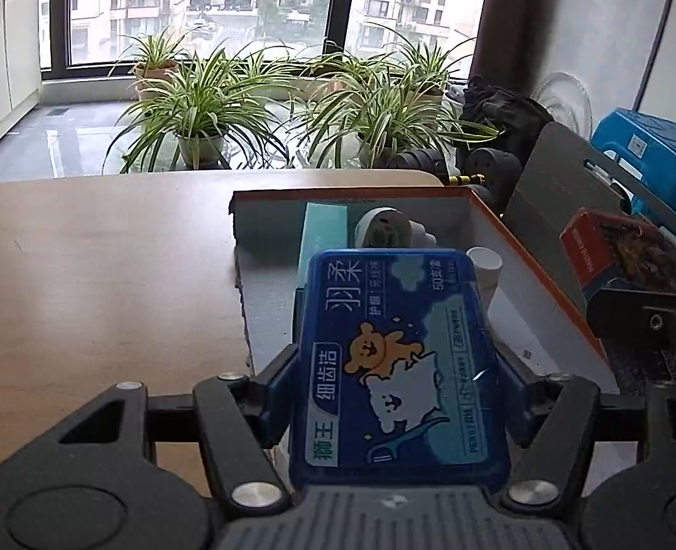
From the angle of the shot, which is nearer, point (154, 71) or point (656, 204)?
point (656, 204)

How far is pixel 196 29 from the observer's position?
1.653m

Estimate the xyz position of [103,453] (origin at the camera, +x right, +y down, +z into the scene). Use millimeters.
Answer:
(-41, 31, 70)

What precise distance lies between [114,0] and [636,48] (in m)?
1.890

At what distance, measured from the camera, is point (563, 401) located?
0.088m

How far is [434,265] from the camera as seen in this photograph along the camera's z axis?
0.152 m

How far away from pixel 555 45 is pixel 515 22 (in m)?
0.183

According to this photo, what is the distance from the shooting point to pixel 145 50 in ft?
4.685

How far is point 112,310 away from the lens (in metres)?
0.332

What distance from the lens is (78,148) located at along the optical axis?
135.0 centimetres

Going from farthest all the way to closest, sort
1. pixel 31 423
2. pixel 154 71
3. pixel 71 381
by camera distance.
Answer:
pixel 154 71, pixel 71 381, pixel 31 423

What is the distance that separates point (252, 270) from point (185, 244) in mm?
75

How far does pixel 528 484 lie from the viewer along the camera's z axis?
0.062 meters

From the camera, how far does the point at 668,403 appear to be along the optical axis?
76mm

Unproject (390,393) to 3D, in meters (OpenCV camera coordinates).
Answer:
(0.014, 0.032, 0.124)

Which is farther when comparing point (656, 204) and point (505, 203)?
point (505, 203)

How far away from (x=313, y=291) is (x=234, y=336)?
19.5 centimetres

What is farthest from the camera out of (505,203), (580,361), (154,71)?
(154,71)

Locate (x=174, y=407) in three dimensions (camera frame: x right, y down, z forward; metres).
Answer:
(-0.037, 0.029, 0.097)

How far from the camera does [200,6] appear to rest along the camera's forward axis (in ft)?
5.223

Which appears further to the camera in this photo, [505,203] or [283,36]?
[283,36]

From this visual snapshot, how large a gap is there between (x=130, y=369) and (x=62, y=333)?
0.070 meters

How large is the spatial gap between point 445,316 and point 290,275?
25.1 centimetres
